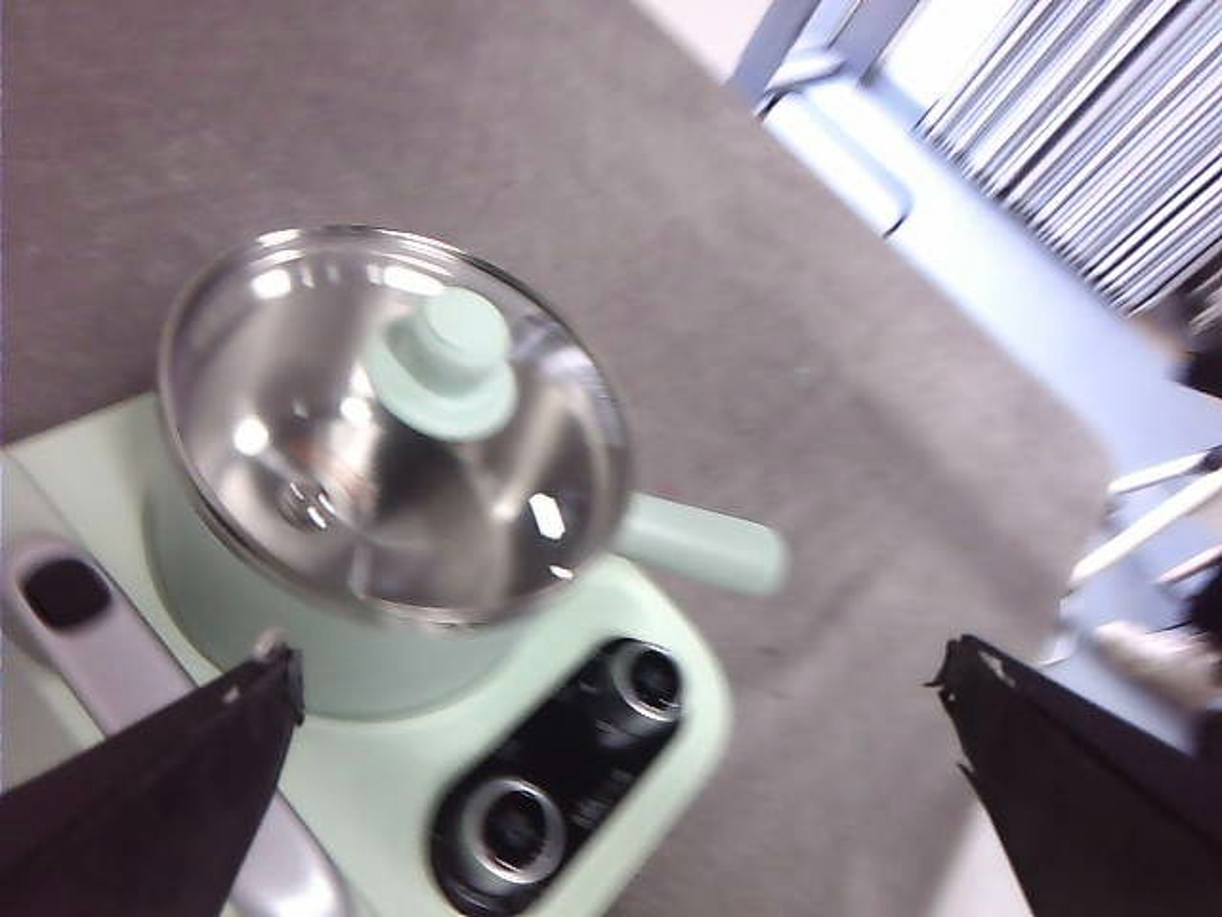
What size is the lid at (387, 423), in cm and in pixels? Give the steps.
True size ~ 15.6 cm
Edge pixels: (163, 338), (621, 512)
Apparent size = sqrt((621 - 163)**2 + (512 - 338)**2) = 490 px
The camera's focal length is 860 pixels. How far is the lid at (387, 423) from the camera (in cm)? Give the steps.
Depth = focal length * true size / apparent size = 860 * 15.6 / 490 = 27.4 cm
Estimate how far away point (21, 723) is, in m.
0.24
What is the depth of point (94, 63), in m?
0.51
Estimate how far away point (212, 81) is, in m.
0.54
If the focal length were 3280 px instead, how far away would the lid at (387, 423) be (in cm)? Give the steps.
Depth = focal length * true size / apparent size = 3280 * 15.6 / 490 = 104.4 cm
